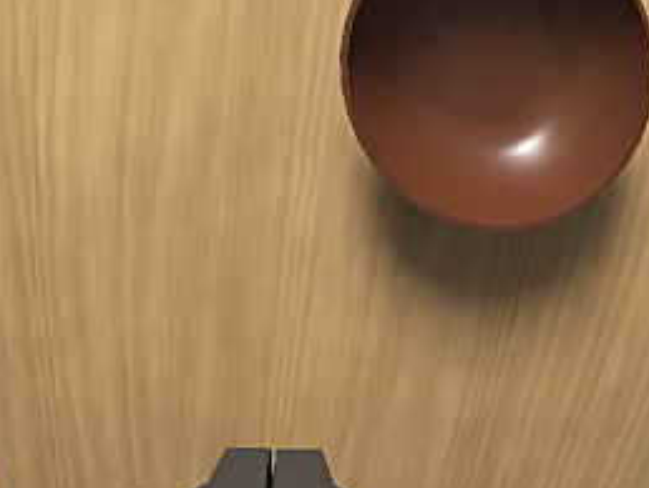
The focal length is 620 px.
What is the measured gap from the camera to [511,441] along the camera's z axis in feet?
1.171

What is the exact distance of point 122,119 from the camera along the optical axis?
0.290m

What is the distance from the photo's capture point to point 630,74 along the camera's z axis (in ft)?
0.840

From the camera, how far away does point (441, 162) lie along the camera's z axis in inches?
11.25

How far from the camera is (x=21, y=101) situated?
0.284 m

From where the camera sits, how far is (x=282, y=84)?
0.945 feet

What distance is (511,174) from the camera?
0.287 m

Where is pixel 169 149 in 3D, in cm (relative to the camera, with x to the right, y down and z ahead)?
(-7.6, -4.7, 29.6)

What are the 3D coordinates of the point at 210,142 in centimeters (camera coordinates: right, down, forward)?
(-5.6, -5.0, 29.5)

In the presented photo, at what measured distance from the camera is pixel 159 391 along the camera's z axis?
0.337 meters
